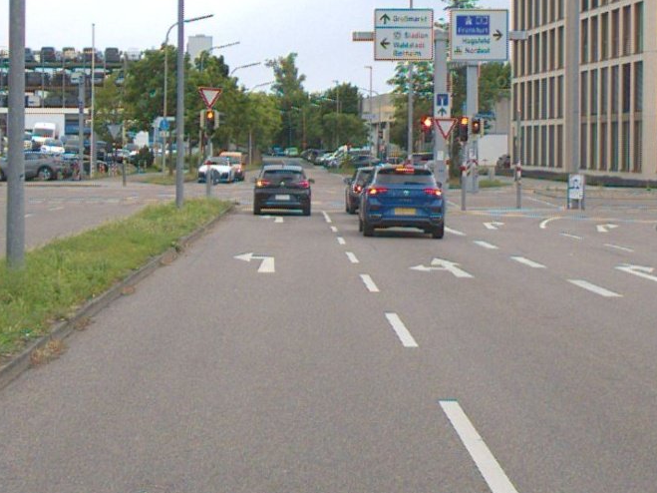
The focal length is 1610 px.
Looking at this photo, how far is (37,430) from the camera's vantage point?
9.17 meters

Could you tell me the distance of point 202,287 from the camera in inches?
762

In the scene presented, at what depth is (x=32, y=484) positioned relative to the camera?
770 cm

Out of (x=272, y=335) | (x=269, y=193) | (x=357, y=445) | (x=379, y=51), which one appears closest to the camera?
(x=357, y=445)

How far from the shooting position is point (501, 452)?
340 inches

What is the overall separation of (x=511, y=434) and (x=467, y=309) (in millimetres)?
7804

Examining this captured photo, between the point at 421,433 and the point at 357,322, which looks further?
the point at 357,322

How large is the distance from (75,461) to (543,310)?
9688mm

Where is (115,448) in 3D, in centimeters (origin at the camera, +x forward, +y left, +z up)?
(865, 114, -103)

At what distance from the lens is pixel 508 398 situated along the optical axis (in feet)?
35.0

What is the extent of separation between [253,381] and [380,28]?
45.9 meters

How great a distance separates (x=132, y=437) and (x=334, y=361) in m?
3.71

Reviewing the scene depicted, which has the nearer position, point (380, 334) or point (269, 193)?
point (380, 334)

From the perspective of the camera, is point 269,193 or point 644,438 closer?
point 644,438

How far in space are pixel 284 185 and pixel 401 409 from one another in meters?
37.5

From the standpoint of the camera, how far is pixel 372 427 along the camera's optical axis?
31.0ft

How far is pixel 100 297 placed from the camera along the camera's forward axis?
16207 mm

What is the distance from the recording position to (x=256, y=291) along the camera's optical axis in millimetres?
18763

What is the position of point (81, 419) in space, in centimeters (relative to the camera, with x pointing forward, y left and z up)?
(951, 146, -97)

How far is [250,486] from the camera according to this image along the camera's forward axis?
778 cm

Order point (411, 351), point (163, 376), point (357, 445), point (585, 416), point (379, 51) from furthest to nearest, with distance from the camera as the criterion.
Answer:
point (379, 51) > point (411, 351) > point (163, 376) > point (585, 416) > point (357, 445)

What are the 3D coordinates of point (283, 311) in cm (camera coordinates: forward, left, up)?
(1647, 46, -63)

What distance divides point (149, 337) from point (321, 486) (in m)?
6.25
